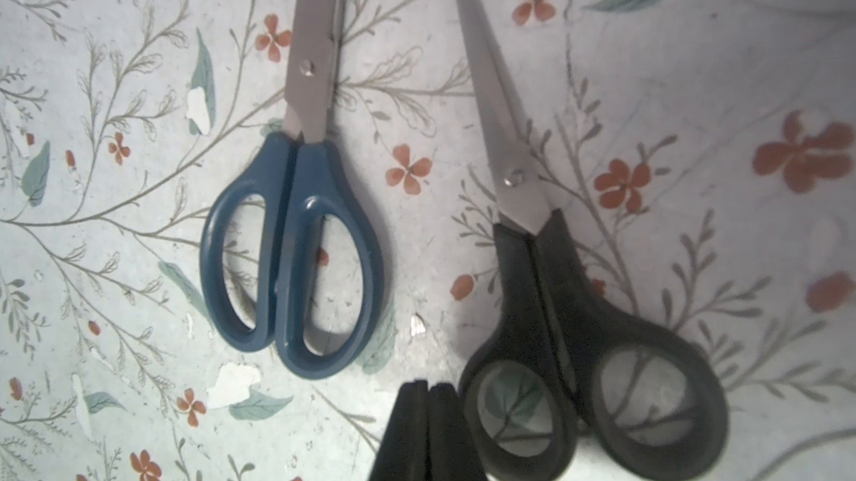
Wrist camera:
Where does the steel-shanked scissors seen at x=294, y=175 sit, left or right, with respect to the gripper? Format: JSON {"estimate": "left"}
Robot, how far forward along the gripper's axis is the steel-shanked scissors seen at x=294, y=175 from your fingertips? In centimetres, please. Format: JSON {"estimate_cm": 4.4}
